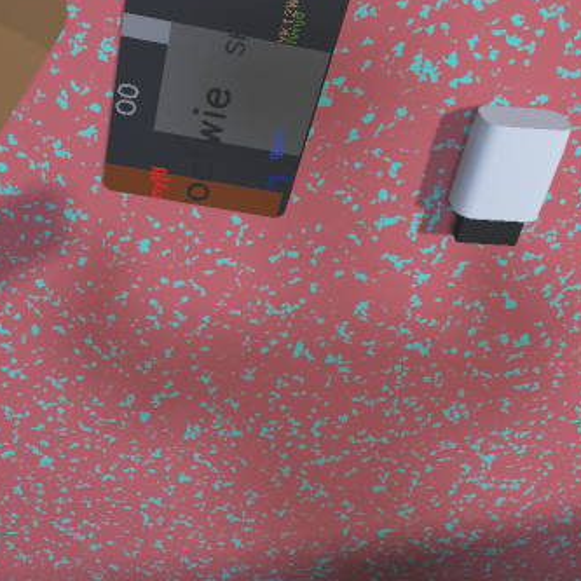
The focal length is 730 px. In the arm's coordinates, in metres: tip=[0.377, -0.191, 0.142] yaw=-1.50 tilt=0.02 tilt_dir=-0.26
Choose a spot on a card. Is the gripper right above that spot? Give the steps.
Card: at (224, 74)
Spot straight below the gripper: (253, 79)
Gap right in the picture ≈ -0.008 m
Gap up in the picture ≈ 0.002 m
Picture right, in the arm's axes = (cos(yaw), sin(yaw)) = (cos(-1.50), sin(-1.50)) = (0.071, -0.997)
Picture up, in the arm's axes = (-sin(yaw), cos(yaw)) = (0.997, 0.071)
Move = gap right × picture right + gap up × picture up = -0.008 × (0.071, -0.997) + 0.002 × (0.997, 0.071) = (0.001, 0.008) m
Goal = tip + move = (0.377, -0.191) + (0.001, 0.008) = (0.378, -0.183) m
Length of the move = √(0.001² + 0.008²) = 0.008 m
Lined up (within 0.02 m)? 0.008 < 0.02, so yes
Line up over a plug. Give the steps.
Plug: at (506, 171)
Spot straight below the gripper: (253, 79)
Gap right in the picture ≈ 0.068 m
Gap up in the picture ≈ -0.021 m
Picture right, in the arm's axes = (cos(yaw), sin(yaw)) = (cos(-1.50), sin(-1.50)) = (0.071, -0.997)
Picture up, in the arm's axes = (-sin(yaw), cos(yaw)) = (0.997, 0.071)
Move = gap right × picture right + gap up × picture up = 0.068 × (0.071, -0.997) + (-0.021) × (0.997, 0.071) = (-0.016, -0.069) m
Goal = tip + move = (0.377, -0.191) + (-0.016, -0.069) = (0.361, -0.260) m
Length of the move = √((-0.016)² + (-0.069)²) = 0.071 m
Lined up to begin with (within 0.02 m)? 0.071 ≥ 0.02, so no
